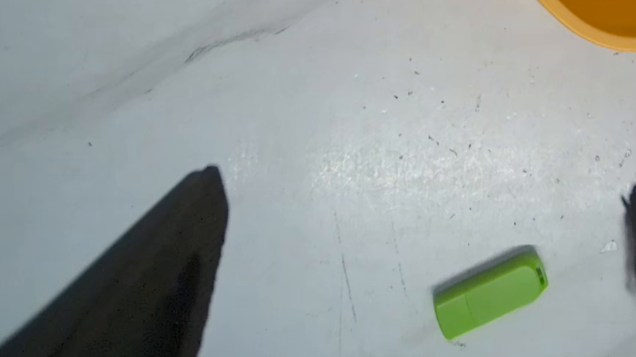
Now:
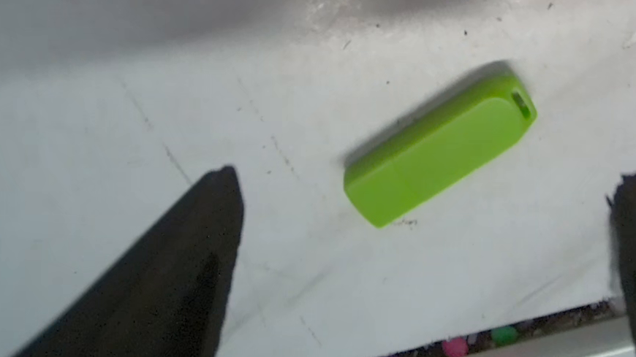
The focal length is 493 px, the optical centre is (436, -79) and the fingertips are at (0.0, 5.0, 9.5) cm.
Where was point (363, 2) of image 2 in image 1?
[465, 194]
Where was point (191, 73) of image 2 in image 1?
[370, 215]
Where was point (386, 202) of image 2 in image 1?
[455, 322]
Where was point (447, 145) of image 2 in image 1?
[496, 292]
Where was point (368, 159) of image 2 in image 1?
[450, 291]
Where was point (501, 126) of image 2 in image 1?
[527, 287]
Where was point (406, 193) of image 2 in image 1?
[468, 319]
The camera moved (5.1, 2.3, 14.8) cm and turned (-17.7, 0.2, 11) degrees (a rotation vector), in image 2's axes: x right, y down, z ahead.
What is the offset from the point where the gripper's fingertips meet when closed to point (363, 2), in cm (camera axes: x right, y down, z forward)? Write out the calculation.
In image 1: (465, 194)
Lens distortion: small
Without the rotation = (465, 194) rotated by (17.7, -0.2, -11) degrees = (493, 11)
Parallax in x = 493 - 363 = 130 px
Pixels from centre = 493 - 436 = 57 px
Depth = (focal length × move right - pixels from centre × move ahead) / parallax = (493 × 5.1 - 57 × 14.8) / 130 = (2514.3 - 843.6) / 130 = 1670.7 / 130 = 12.9 cm
Right of the camera = (x - centre x) × depth / focal length = (363 - 436) × 12.9 / 493 = -1.9 cm
Down from the camera = (y - centre y) × depth / focal length = (2 - (-79)) × 12.9 / 493 = 2.1 cm
Offset = (right, down, depth) - fingertips = (-1.9, 2.1, 12.9) - (0.0, 5.0, 9.5) = (-1.9, -2.9, 3.4) cm
Between the fingers? no
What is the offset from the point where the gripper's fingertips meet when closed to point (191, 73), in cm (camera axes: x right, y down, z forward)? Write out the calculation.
In image 1: (370, 215)
Lens distortion: small
Without the rotation = (370, 215) rotated by (17.7, -0.2, -11) degrees = (413, 43)
Parallax in x = 413 - 191 = 222 px
Pixels from centre = 413 - 436 = -23 px
Depth = (focal length × move right - pixels from centre × move ahead) / parallax = (493 × 5.1 - (-23) × 14.8) / 222 = (2514.3 - (-340.4)) / 222 = 2854.7 / 222 = 12.9 cm
Right of the camera ≈ -6.5 cm
Down from the camera ≈ 3.7 cm
Offset = (right, down, depth) - fingertips = (-6.5, 3.7, 12.9) - (0.0, 5.0, 9.5) = (-6.5, -1.3, 3.4) cm
Between the fingers? no
